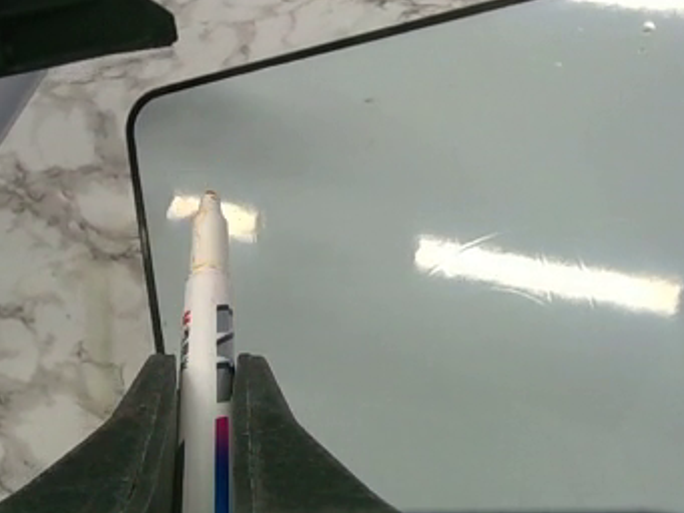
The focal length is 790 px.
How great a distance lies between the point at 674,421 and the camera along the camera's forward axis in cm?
43.8

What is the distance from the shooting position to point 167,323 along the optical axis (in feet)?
1.461

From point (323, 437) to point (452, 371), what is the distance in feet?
0.259

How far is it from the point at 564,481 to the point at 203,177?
0.853 feet

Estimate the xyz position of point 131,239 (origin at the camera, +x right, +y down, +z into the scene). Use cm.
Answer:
(-18.7, -1.5, 68.3)

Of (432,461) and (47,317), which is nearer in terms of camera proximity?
(432,461)

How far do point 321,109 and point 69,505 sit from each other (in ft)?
1.328

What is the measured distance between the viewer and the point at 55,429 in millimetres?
602

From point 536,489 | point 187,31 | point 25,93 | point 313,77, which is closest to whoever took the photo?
point 536,489

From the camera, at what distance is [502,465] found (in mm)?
431

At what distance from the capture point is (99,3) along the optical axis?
0.323m

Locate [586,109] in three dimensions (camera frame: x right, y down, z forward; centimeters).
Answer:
(13.7, -8.3, 46.6)

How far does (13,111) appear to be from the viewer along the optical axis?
0.891 m

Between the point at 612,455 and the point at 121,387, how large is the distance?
14.18 inches

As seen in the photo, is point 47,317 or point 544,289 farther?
point 47,317

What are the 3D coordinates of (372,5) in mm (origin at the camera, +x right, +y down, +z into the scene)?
(26, -234, 743)

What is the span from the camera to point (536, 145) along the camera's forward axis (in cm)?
46.4

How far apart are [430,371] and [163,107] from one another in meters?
0.228

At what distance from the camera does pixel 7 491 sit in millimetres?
586

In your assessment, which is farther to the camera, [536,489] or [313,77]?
[313,77]

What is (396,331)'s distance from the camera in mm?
443

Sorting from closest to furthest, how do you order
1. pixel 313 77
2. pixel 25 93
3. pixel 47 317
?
pixel 313 77
pixel 47 317
pixel 25 93

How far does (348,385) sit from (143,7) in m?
0.225
